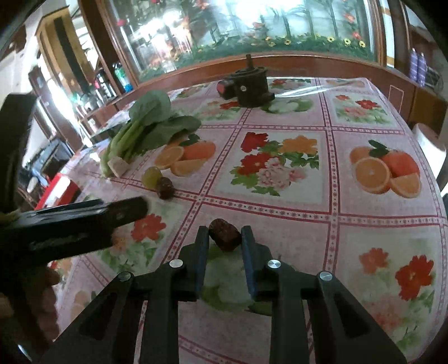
The brown date-like fruit width (centimetres)?
=> 2 cm
I need the length of the brown date-like fruit. Use centimetres.
=> 3 cm
please estimate depth for the tablecloth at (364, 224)
Use centimetres.
=> 10 cm
